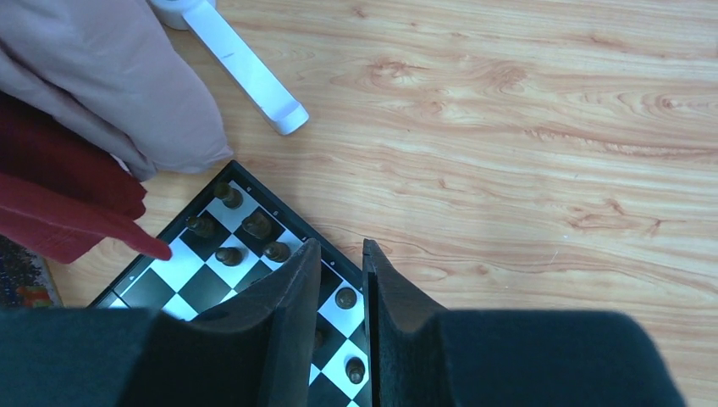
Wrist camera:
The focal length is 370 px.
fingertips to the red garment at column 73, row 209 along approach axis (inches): 0.7
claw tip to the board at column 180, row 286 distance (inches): 7.9
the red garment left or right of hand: left
